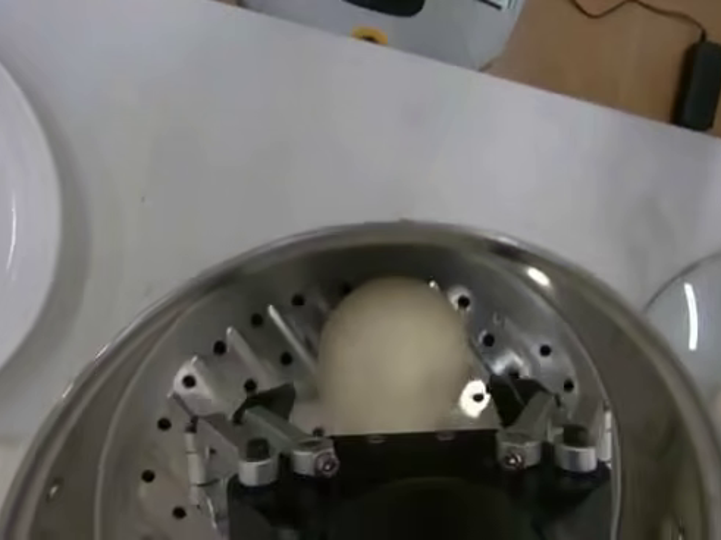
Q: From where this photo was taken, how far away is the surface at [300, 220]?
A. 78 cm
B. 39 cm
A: B. 39 cm
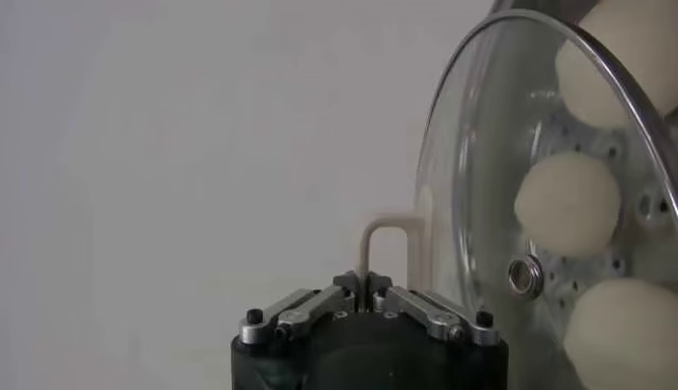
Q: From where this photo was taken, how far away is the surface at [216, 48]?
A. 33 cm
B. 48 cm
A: B. 48 cm
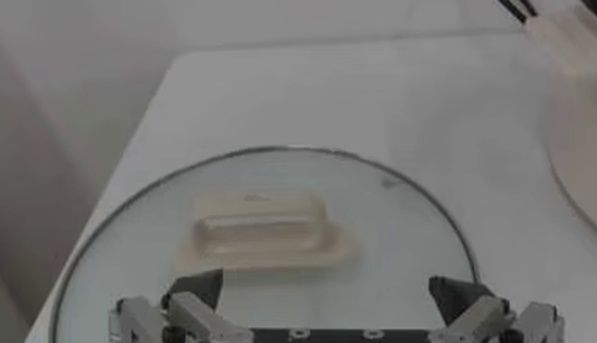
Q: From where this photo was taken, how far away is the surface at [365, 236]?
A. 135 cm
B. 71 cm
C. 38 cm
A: C. 38 cm
